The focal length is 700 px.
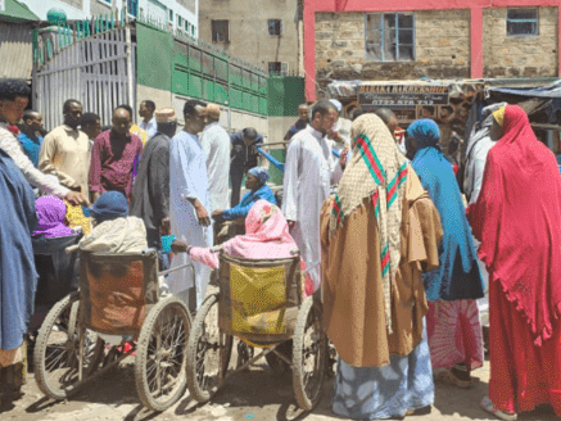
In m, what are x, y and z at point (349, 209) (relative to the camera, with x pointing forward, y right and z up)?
(3.93, 0.39, 0.00)

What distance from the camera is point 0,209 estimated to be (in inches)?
162

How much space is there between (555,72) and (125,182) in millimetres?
13485

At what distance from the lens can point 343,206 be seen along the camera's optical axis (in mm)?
3963

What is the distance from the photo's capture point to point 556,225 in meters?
3.83

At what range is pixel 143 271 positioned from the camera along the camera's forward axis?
420 centimetres

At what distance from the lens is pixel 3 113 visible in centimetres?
458

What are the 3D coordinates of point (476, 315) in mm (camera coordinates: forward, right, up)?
(4570, 1298, -692)

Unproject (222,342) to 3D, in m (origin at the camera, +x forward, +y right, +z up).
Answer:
(4.46, -0.35, -0.81)

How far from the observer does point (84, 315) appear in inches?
170

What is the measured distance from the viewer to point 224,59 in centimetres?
1674

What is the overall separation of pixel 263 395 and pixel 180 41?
32.4ft

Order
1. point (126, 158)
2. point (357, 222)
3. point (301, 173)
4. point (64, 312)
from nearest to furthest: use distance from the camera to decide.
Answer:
point (357, 222)
point (64, 312)
point (301, 173)
point (126, 158)

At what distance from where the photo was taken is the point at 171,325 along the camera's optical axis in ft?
14.6

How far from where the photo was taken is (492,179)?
3.93 metres

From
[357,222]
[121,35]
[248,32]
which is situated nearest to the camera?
[357,222]

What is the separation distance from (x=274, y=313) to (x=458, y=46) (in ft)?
48.3

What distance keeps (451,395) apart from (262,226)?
1.60 meters

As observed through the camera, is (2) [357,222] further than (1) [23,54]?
No

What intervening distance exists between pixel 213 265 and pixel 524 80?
47.0ft

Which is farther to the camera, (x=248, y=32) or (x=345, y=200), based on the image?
(x=248, y=32)

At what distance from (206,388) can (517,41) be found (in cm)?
1513
